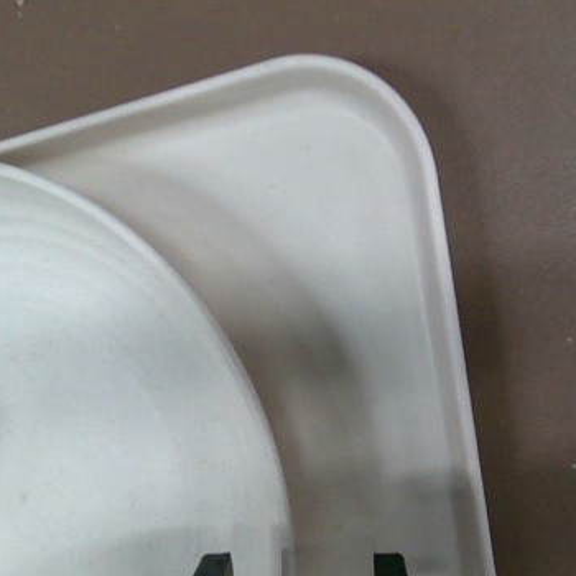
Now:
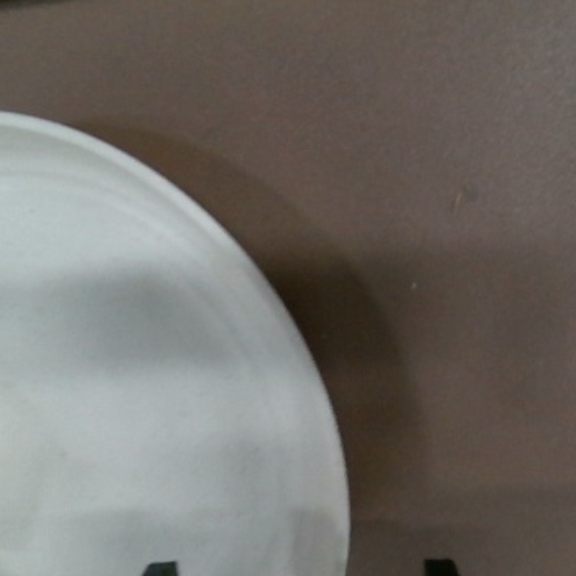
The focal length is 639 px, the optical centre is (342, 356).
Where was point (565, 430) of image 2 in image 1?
out of view
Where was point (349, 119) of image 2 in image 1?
out of view
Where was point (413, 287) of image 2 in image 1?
out of view
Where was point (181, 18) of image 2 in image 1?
out of view
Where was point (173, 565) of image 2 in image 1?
on the gripper
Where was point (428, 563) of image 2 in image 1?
on the gripper
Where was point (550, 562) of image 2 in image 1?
out of view
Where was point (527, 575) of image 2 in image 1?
out of view
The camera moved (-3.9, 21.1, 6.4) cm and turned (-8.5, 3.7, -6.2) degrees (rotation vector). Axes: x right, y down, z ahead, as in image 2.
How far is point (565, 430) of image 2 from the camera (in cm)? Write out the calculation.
Same point in image 1: out of view, so can't triangulate
Depth by eye ≈ 16.7 cm
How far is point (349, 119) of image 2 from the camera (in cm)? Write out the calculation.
Same point in image 1: out of view, so can't triangulate
Depth by eye ≈ 16.0 cm
